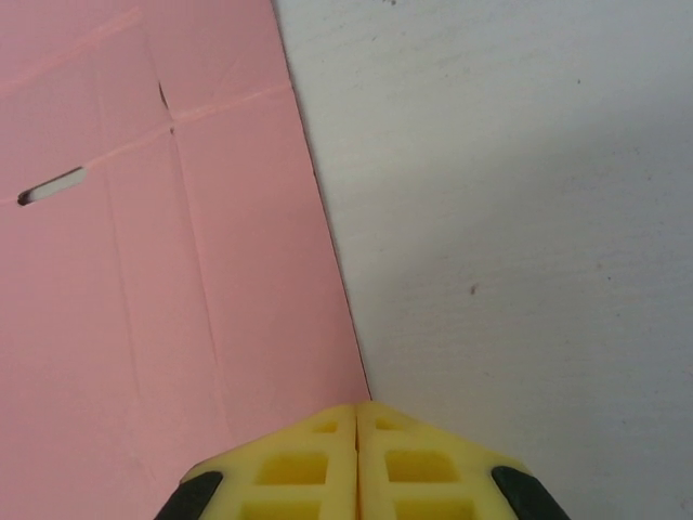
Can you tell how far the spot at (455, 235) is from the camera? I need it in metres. Approx. 0.092 metres.
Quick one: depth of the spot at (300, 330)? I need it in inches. Approx. 4.1 inches.
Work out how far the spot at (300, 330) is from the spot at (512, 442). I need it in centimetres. Approx. 5.2 centimetres.
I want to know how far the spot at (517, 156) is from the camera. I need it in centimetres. Approx. 8.9 centimetres.
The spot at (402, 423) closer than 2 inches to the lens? No.
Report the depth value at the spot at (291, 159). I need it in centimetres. Approx. 10.8 centimetres.
